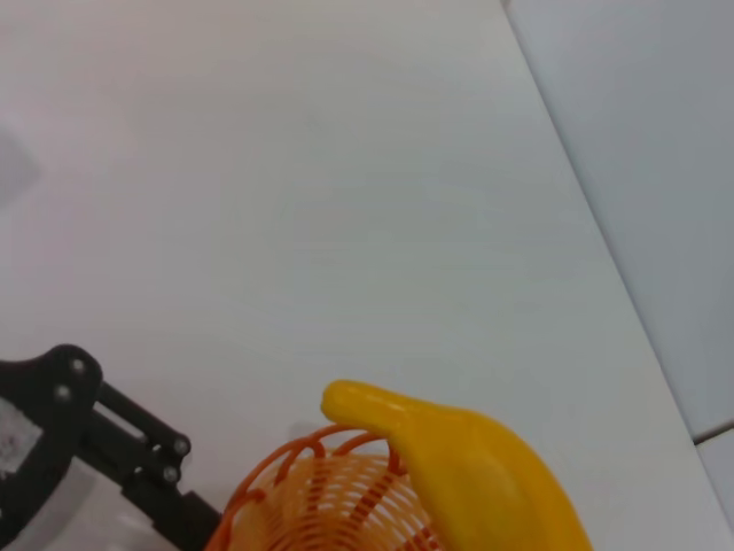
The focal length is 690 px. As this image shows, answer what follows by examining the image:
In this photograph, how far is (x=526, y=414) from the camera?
331 millimetres

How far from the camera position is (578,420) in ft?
1.13

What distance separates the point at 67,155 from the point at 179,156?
0.158ft

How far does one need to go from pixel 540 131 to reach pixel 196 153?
254mm

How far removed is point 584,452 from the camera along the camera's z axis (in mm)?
334

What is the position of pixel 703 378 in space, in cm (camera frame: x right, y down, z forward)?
(18.9, 5.8, 40.2)

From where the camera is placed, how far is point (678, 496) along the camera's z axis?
34.8 centimetres

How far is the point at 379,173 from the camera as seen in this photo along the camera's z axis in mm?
380

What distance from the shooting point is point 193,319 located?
28.0 centimetres

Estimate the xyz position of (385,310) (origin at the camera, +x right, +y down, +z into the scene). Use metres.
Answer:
(0.006, 0.016, 0.328)

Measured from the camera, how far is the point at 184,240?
0.980 feet

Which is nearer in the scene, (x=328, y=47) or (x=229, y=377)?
(x=229, y=377)

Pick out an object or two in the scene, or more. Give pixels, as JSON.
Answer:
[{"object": "banana", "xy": [482, 483]}]

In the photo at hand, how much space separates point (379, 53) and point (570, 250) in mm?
173

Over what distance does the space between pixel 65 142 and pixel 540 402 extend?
0.810 ft

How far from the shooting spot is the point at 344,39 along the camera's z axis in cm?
43.7

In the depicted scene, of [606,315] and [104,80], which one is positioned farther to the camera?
[606,315]

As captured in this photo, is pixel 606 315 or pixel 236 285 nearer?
pixel 236 285
